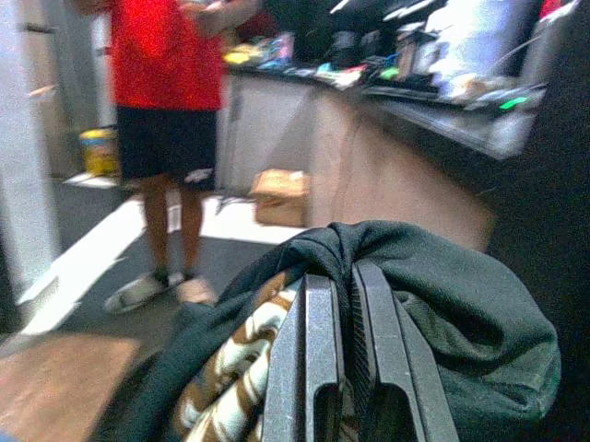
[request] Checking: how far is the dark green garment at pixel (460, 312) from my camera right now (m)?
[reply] 0.101
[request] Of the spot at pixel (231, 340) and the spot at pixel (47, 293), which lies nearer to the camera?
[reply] spot at pixel (231, 340)
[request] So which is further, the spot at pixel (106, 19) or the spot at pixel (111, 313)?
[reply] spot at pixel (111, 313)
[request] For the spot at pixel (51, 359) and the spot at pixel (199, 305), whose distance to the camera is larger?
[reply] spot at pixel (51, 359)
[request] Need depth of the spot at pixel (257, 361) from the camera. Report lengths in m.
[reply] 0.093
